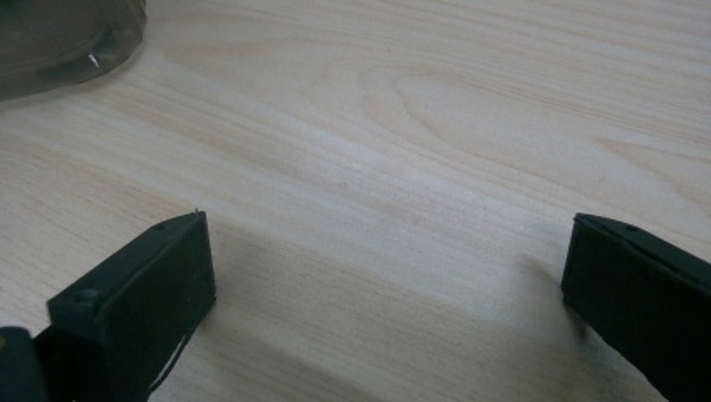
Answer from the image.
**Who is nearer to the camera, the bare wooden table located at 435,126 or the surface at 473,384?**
the surface at 473,384

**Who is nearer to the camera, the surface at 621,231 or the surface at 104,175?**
the surface at 621,231

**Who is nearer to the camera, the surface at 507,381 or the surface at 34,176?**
the surface at 507,381

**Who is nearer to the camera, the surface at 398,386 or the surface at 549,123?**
the surface at 398,386

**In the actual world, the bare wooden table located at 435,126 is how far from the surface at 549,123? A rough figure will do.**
4 centimeters

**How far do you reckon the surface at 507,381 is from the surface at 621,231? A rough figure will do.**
4 centimeters

